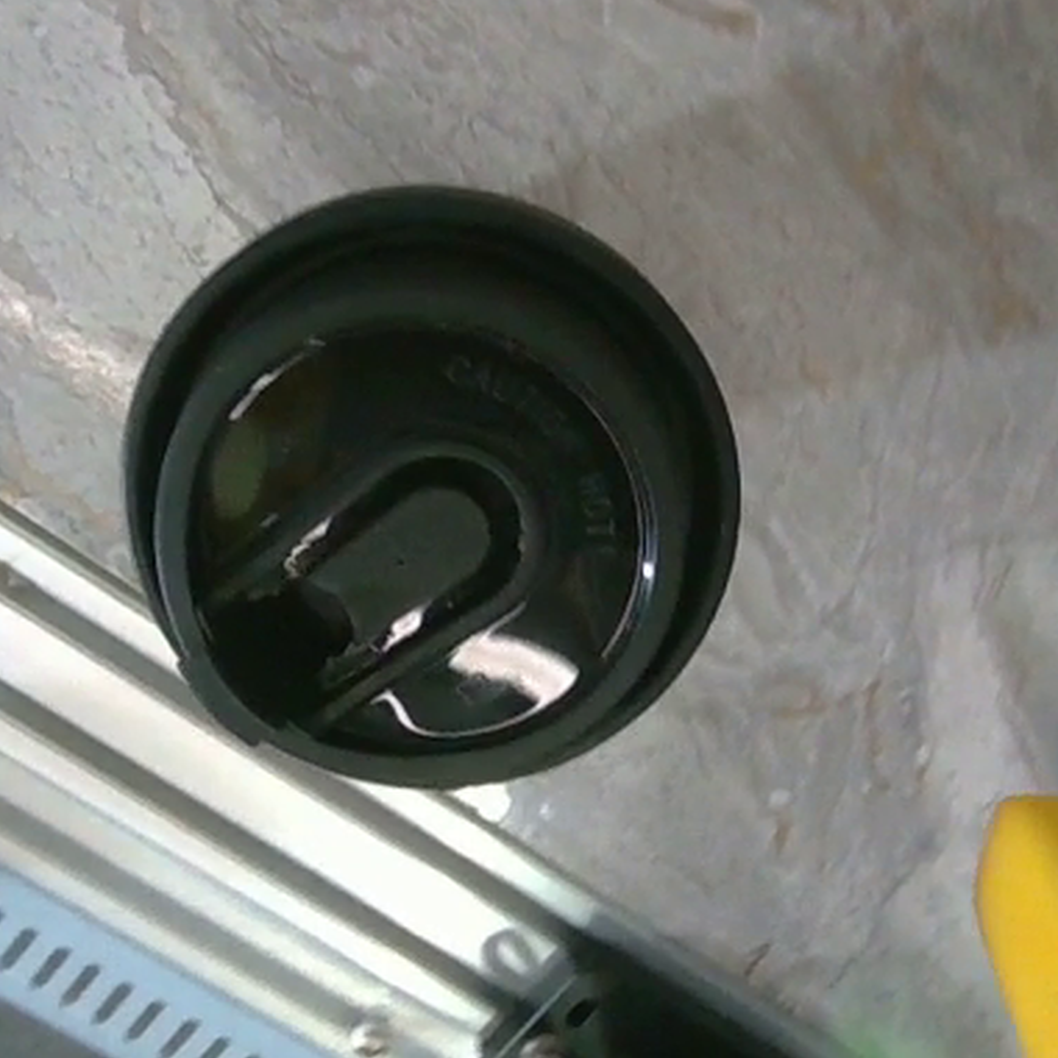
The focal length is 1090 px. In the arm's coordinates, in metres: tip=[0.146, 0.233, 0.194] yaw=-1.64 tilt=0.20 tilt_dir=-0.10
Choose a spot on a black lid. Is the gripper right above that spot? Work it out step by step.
Black lid: pixel (432, 466)
Where the gripper would land: (468, 616)
Gap right in the picture ≈ -0.004 m
Gap up in the picture ≈ 0.021 m
Picture right, in the arm's axes = (cos(yaw), sin(yaw)) = (cos(-1.64), sin(-1.64)) = (-0.069, -0.998)
Picture up, in the arm's axes = (-sin(yaw), cos(yaw)) = (0.998, -0.069)
Move = gap right × picture right + gap up × picture up = -0.004 × (-0.069, -0.998) + 0.021 × (0.998, -0.069) = (0.021, 0.003) m
New position = tip + move = (0.146, 0.233) + (0.021, 0.003) = (0.167, 0.236) m
Length of the move = √(0.021² + 0.003²) = 0.021 m
Lined up (within 0.02 m)? 0.021 ≥ 0.02, so no
